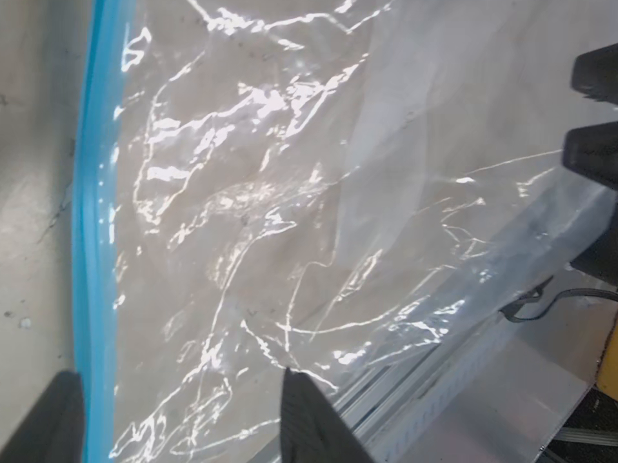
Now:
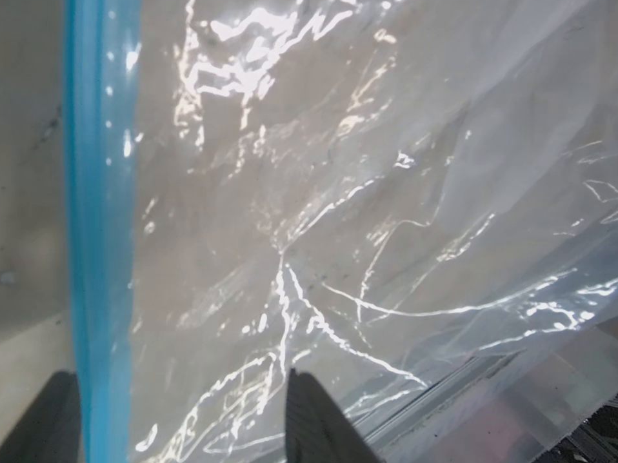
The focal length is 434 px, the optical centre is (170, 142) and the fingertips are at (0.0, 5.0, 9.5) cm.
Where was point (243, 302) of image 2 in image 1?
[193, 332]
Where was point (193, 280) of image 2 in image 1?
[155, 317]
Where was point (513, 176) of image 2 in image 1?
[383, 226]
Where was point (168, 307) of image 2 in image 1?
[139, 337]
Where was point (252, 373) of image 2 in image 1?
[206, 388]
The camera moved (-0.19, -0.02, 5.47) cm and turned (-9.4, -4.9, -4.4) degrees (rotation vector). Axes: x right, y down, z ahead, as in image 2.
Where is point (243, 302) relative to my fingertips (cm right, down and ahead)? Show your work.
Same point in image 1: (193, 332)
Lens distortion: small, but non-square pixels can throw off triangulation
Depth ≈ 13.3 cm
Right of the camera ≈ 2.2 cm
Down from the camera ≈ 4.6 cm
From the fingertips = (right, down, depth) - fingertips = (2.2, 4.6, 13.3) - (0.0, 5.0, 9.5) = (2.2, -0.4, 3.8) cm
Would closing now pinch that exact spot? no
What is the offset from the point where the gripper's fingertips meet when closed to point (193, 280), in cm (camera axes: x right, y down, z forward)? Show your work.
Same point in image 1: (155, 317)
Lens distortion: small, but non-square pixels can throw off triangulation
Depth ≈ 11.9 cm
Right of the camera ≈ 0.6 cm
Down from the camera ≈ 3.5 cm
From the fingertips = (right, down, depth) - fingertips = (0.6, 3.5, 11.9) - (0.0, 5.0, 9.5) = (0.6, -1.5, 2.4) cm
Would closing now pinch that exact spot? no
